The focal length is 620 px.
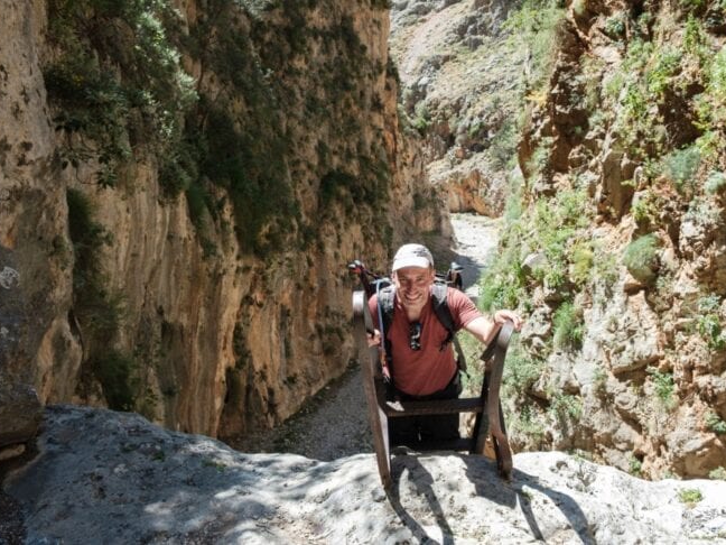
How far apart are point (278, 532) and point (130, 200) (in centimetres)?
667

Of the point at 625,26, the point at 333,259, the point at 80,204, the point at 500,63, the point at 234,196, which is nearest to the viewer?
the point at 80,204

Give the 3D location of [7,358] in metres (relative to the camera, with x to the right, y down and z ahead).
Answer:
(-2.43, 0.59, 4.24)

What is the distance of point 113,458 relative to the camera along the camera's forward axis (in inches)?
184

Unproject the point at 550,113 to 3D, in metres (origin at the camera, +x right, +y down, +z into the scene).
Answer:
(3.28, -2.77, 10.92)

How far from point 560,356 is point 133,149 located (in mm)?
7125

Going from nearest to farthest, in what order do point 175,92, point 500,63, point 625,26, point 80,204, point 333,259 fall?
point 80,204 < point 625,26 < point 175,92 < point 333,259 < point 500,63

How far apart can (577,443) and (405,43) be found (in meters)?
61.8

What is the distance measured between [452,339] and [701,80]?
5853mm

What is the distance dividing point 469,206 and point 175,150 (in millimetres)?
42664

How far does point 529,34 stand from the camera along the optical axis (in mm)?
12412

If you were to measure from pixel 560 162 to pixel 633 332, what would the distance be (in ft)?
12.8

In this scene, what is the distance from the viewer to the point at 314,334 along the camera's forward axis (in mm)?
23388

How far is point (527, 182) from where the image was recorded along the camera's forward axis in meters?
12.2

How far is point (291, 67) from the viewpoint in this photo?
22302 mm

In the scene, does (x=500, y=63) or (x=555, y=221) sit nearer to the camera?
(x=555, y=221)

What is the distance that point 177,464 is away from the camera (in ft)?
15.6

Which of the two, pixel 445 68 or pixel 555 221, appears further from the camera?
pixel 445 68

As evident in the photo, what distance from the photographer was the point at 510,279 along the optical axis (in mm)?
11225

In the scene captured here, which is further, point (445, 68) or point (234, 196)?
point (445, 68)

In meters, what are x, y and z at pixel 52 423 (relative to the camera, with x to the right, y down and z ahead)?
(-2.52, 1.22, 5.03)

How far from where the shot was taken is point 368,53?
3013 cm

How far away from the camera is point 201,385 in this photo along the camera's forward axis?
46.1 ft
